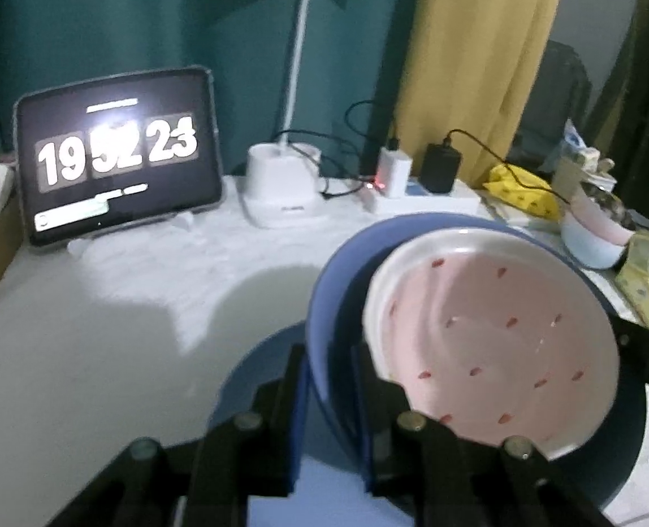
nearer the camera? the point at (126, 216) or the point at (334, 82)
Pretty sure it's the point at (126, 216).

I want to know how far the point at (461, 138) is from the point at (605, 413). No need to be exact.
It's about 49 cm.

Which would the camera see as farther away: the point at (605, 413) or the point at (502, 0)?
The more distant is the point at (502, 0).

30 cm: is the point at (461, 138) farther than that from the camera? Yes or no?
yes

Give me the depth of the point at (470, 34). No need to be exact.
I'd estimate 36 cm.

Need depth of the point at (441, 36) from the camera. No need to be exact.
Its depth is about 37 cm.

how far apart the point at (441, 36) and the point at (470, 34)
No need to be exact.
approx 4 cm

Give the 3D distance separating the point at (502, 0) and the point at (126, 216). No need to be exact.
Around 55 cm.

